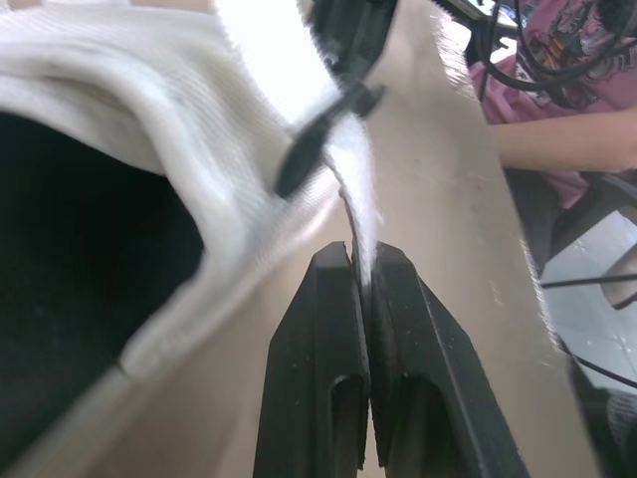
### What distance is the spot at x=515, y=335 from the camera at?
about 17.5 cm

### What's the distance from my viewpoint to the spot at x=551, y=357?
about 17.6 cm

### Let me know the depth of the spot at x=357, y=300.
about 6.9 cm

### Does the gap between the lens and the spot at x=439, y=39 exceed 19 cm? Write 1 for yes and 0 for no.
1

